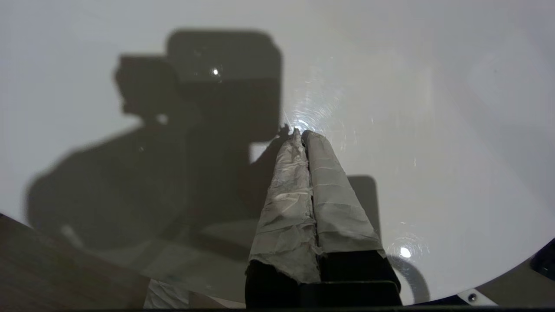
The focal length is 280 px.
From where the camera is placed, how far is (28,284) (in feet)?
1.507

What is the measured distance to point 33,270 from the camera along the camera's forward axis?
482mm

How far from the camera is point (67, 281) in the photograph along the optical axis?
51.4 centimetres

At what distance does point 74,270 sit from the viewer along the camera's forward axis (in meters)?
0.543

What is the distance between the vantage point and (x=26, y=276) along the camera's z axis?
0.467 meters

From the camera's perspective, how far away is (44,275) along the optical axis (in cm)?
49.0
